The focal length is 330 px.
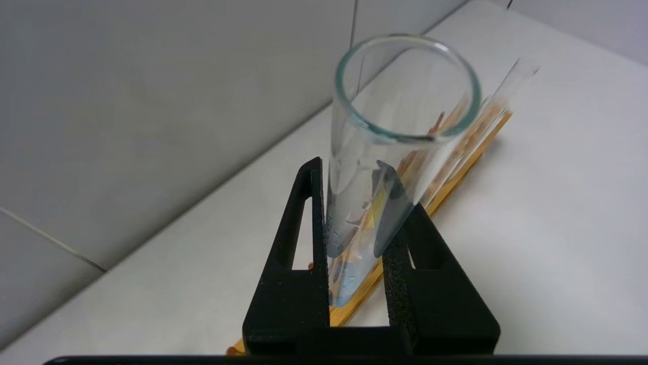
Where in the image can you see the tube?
(374, 172)

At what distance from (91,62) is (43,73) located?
28mm

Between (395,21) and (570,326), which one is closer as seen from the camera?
(570,326)

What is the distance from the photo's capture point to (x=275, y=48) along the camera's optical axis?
341 millimetres

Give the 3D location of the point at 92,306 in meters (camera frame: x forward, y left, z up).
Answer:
(0.334, 0.235, -0.131)

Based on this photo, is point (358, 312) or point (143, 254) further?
point (143, 254)

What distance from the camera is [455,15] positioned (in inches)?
25.28

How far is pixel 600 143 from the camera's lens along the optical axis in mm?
461

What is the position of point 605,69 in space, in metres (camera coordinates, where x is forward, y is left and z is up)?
(0.553, -0.486, 0.189)

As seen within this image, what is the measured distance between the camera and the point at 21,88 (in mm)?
202

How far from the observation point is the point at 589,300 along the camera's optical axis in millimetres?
341

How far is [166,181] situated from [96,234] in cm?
8.2

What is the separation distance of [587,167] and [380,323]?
359mm

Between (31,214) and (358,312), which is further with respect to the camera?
(358,312)

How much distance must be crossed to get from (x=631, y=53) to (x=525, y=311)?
1.729 ft

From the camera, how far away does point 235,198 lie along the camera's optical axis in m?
0.408

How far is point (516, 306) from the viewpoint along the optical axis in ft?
1.110

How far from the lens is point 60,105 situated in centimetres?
22.3
